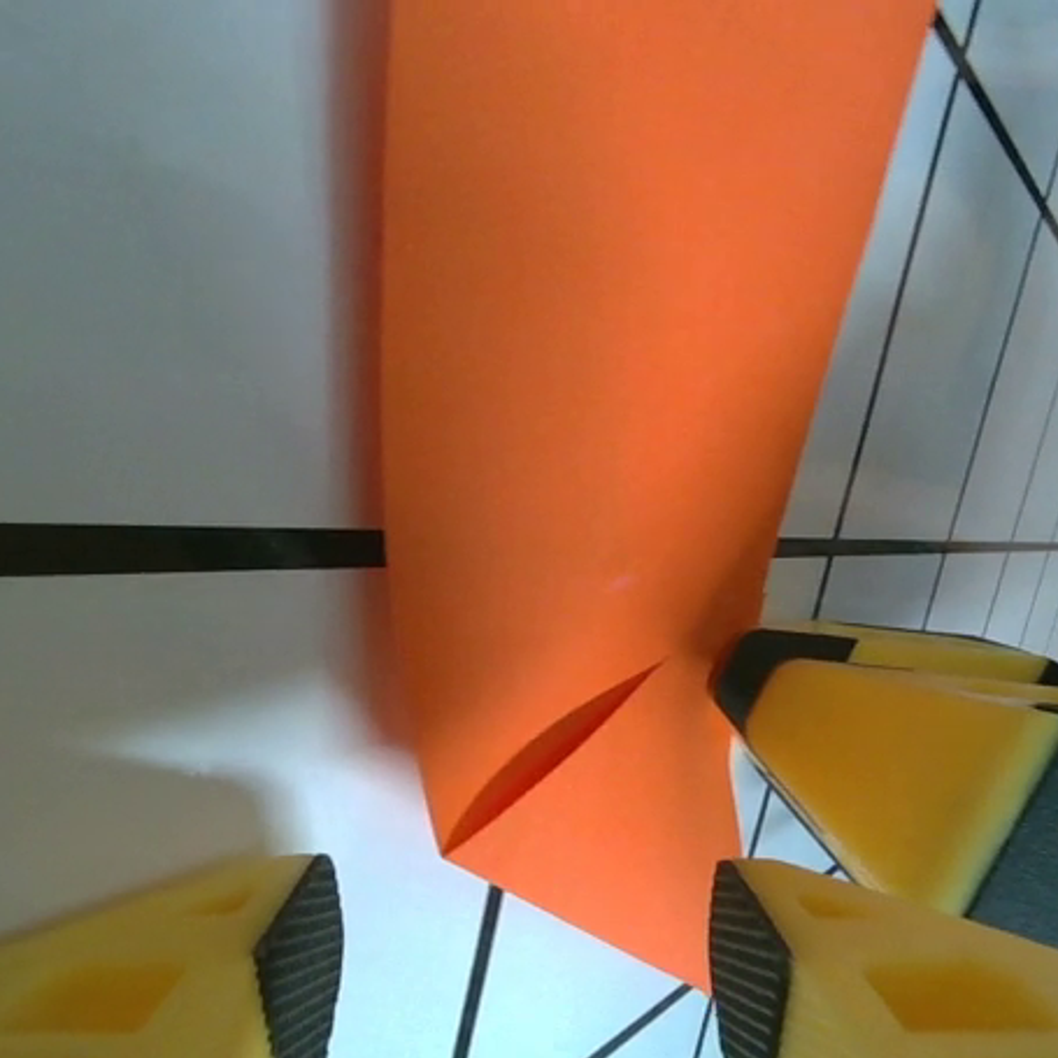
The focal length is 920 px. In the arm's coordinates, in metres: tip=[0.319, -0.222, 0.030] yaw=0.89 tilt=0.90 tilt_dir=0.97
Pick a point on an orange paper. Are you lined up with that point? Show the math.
Orange paper: pixel (633, 187)
Spot straight below the gripper: (381, 816)
Offset right in the picture ≈ 0.037 m
Offset up in the picture ≈ 0.067 m
Picture right, in the arm's axes = (cos(yaw), sin(yaw)) = (cos(0.89), sin(0.89)) = (0.629, 0.777)
Picture up, in the arm's axes = (-sin(yaw), cos(yaw)) = (-0.777, 0.629)
Move = offset right · picture right + offset up · picture up = 0.037 · (0.629, 0.777) + 0.067 · (-0.777, 0.629) = (-0.029, 0.071) m
Goal = tip + move = (0.319, -0.222) + (-0.029, 0.071) = (0.290, -0.151) m
Distance to move = √((-0.029)² + 0.071²) = 0.077 m
Lined up (within 0.02 m)? 0.077 ≥ 0.02, so no
